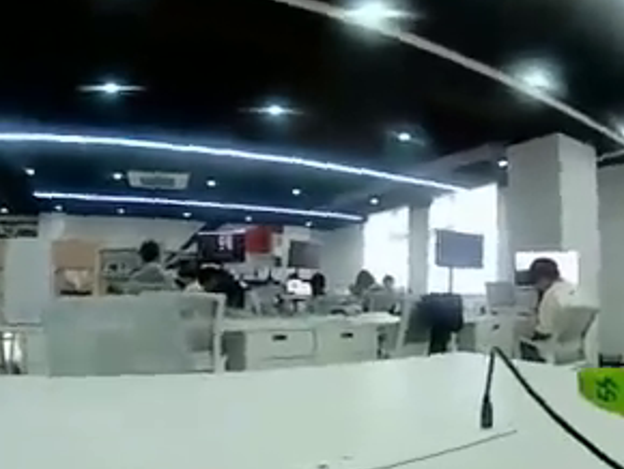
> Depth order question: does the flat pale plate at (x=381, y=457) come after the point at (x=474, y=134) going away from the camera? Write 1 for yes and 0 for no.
0
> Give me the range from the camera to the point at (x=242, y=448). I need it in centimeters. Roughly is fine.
49
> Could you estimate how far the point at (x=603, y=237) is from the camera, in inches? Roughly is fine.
197
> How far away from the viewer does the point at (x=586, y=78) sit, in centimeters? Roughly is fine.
337
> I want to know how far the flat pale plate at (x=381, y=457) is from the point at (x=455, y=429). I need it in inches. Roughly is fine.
5
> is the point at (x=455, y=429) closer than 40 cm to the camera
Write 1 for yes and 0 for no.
0
